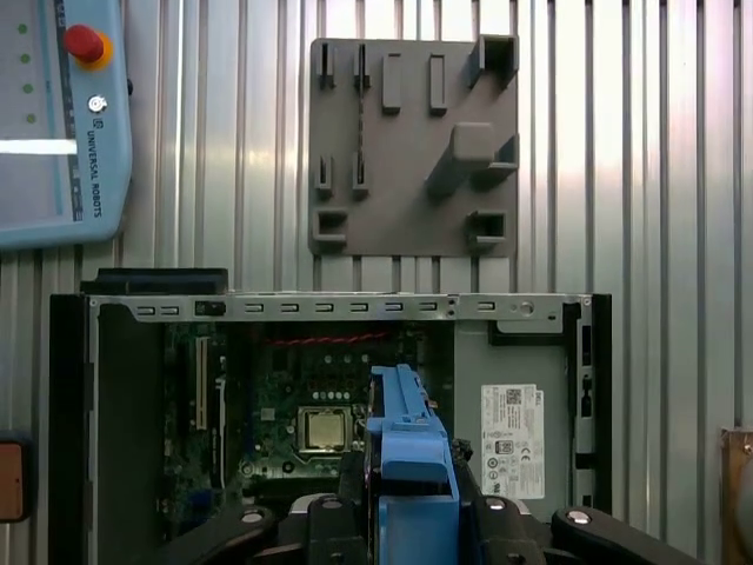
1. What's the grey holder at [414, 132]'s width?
Best guess: 199 mm.
